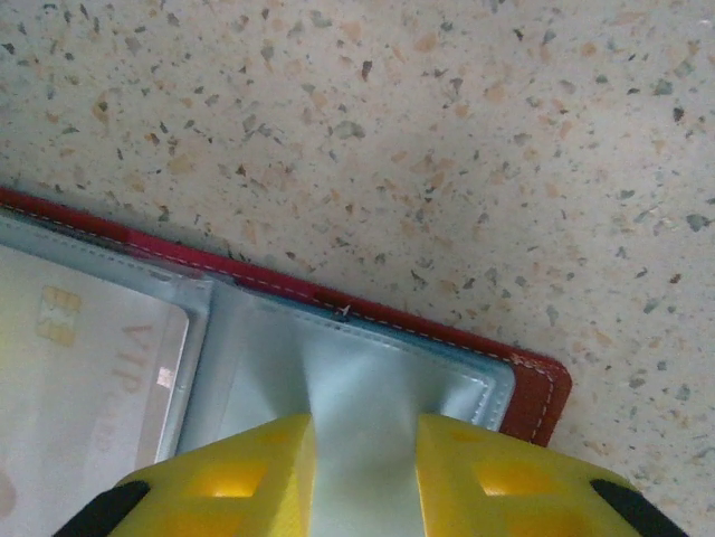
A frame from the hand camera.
Operator: Should the end effector go left or right so it's aligned with the white credit card? Reply in plain English.
Robot: From the hand's current position, the white credit card is to the left.
